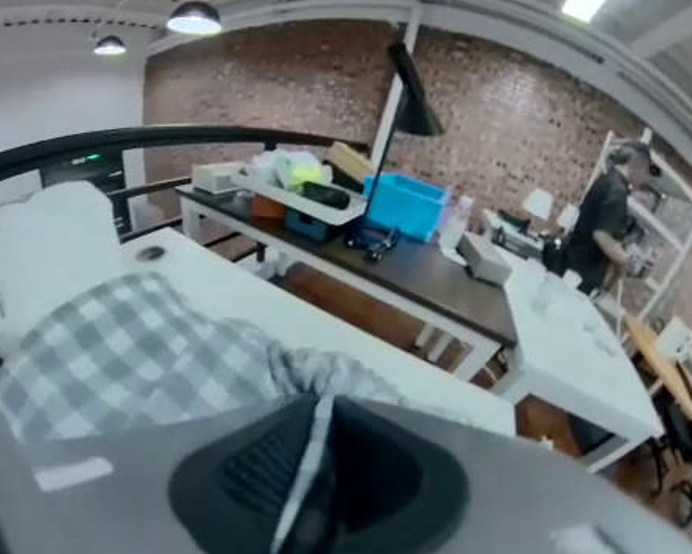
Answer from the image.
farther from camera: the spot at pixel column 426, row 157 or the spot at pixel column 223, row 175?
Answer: The spot at pixel column 426, row 157.
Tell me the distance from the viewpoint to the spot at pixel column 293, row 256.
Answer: 65.1 centimetres.
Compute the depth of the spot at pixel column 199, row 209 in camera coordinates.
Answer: 75.5 centimetres.
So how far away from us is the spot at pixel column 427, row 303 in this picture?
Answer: 53.6 centimetres.
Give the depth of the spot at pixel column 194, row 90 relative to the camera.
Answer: 310.6 centimetres.
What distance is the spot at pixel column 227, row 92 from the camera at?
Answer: 290.8 centimetres.
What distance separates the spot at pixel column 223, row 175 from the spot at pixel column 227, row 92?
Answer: 358.9 centimetres.
